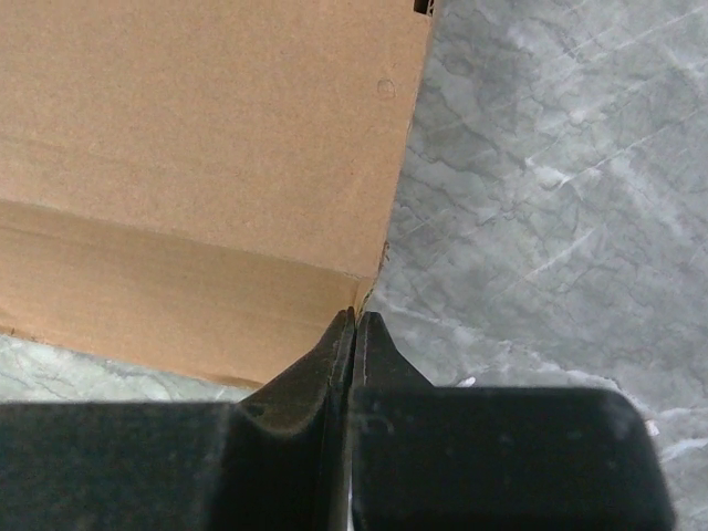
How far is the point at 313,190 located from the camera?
0.114m

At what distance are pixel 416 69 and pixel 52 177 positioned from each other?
89 millimetres

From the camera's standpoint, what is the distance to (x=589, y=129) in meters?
0.163

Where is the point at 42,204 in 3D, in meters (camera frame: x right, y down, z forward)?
(-0.075, -0.015, 0.119)

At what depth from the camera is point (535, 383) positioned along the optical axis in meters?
0.183

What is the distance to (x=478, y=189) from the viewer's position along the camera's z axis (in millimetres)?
170

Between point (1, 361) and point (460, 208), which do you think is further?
point (1, 361)

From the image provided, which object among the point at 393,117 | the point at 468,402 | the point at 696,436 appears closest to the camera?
the point at 468,402

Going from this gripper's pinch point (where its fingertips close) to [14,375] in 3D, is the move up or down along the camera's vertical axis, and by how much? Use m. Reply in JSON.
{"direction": "down", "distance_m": 0.026}

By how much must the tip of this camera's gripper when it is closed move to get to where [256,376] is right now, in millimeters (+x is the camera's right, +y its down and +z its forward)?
(-39, 24, 35)

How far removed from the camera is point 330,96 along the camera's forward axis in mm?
109

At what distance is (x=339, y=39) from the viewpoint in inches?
4.19

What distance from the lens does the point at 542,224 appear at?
171mm

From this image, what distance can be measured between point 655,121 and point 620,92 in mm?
16

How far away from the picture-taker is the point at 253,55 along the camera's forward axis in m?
0.108

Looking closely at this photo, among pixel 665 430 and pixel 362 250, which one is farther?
pixel 665 430

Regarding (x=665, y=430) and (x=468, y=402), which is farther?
(x=665, y=430)

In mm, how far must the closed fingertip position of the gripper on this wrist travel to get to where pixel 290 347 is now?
40

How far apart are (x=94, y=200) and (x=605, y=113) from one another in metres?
0.161

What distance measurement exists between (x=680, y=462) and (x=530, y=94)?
15.7 cm

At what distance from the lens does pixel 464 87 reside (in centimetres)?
16.4

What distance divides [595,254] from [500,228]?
0.037m

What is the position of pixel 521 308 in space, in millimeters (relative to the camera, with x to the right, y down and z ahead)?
(63, 16, 177)

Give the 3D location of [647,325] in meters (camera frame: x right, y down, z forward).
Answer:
(0.111, 0.023, 0.175)

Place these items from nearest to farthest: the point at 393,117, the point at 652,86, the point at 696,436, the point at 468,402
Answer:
the point at 468,402, the point at 393,117, the point at 652,86, the point at 696,436

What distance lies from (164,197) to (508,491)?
10.7 cm

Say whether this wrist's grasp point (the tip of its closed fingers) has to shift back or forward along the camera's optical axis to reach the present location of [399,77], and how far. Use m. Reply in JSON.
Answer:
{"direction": "back", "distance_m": 0.042}
